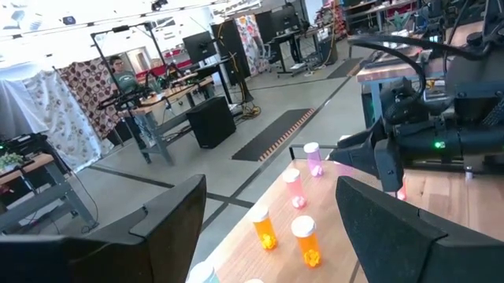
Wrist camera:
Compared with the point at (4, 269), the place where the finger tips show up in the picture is higher.
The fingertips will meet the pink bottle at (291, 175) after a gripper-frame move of 4.8 cm to the right, 12.7 cm down and 26.1 cm forward.
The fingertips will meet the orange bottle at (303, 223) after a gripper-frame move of 4.6 cm to the right, 13.0 cm down and 14.6 cm forward.
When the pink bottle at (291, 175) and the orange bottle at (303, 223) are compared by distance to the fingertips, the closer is the orange bottle.
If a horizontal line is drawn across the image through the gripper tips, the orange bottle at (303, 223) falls below it.
